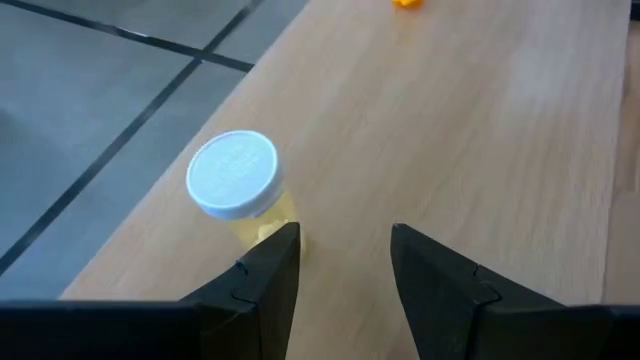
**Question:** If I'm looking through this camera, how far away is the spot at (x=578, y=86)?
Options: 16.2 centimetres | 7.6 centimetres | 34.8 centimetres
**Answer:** 16.2 centimetres

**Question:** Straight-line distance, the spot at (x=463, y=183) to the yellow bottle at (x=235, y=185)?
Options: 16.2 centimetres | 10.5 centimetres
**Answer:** 10.5 centimetres

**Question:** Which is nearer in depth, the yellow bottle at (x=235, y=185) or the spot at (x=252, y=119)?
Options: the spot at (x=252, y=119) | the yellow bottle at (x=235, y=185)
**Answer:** the yellow bottle at (x=235, y=185)

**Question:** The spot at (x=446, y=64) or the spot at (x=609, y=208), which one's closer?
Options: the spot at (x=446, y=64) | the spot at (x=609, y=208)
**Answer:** the spot at (x=609, y=208)

